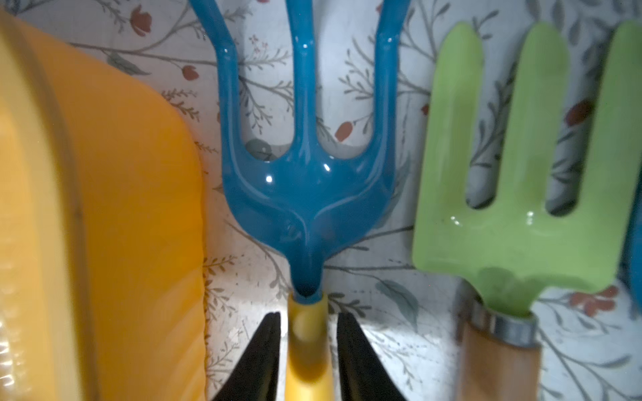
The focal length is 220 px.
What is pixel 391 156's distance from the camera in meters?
0.091

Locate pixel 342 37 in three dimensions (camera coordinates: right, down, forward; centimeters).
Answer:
(1.3, -6.0, 9.1)

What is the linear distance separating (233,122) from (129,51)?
62 mm

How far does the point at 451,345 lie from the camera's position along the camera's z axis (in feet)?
0.336

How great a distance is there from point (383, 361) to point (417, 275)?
4.4 cm

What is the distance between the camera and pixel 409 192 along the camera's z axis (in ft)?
0.314

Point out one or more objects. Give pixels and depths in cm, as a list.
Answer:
- hand rake [307, 209]: 9.4 cm
- lime-green fork [514, 225]: 8.6 cm

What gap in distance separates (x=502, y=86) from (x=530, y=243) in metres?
0.057

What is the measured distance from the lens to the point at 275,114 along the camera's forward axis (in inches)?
3.92

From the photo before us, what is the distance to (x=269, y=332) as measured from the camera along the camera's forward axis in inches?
3.12

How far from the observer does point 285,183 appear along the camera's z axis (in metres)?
0.095

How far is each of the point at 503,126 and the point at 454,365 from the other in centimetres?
10.0

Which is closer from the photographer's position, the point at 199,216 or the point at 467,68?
the point at 467,68

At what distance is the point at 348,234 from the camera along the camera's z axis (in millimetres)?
95

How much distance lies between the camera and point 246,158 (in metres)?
0.097

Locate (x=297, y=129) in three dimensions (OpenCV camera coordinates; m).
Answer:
(-0.006, -0.026, 0.094)
